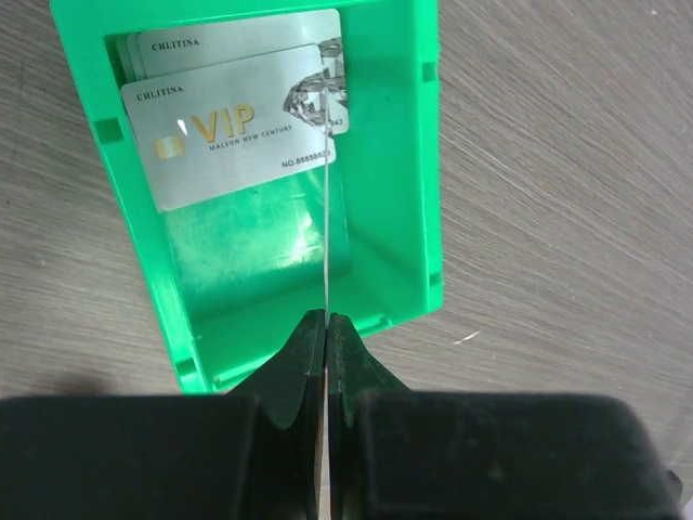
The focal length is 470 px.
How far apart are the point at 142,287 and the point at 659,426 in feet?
2.12

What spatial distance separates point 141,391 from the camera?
25.8cm

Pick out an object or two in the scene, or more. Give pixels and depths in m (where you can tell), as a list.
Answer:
- credit card [327, 239]
- green bin [393, 161]: 0.204 m

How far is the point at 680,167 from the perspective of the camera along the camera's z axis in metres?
0.40

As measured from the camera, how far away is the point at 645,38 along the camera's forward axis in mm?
323

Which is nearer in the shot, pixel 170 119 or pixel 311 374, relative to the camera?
pixel 311 374

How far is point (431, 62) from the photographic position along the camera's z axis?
0.564ft

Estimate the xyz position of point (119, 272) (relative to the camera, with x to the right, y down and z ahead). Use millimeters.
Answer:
(-113, 6, 228)

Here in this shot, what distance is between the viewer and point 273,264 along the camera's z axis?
263mm

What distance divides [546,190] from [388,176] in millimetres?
177

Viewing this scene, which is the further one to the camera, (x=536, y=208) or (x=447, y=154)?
(x=536, y=208)

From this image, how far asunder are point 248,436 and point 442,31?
0.871 feet

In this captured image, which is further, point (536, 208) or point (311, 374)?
point (536, 208)

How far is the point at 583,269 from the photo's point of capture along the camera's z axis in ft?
1.29

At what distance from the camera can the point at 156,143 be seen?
18.4 cm

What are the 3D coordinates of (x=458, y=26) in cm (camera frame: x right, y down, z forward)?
(6.1, -12.8, 25.8)

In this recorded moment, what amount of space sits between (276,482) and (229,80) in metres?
0.18

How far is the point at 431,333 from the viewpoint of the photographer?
343 mm
